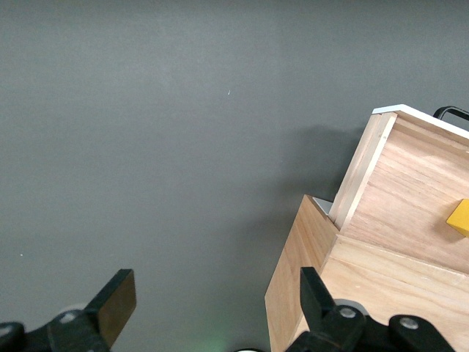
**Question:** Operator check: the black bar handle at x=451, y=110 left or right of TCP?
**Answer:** right

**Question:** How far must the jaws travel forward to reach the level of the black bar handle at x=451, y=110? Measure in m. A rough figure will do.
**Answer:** 0.27

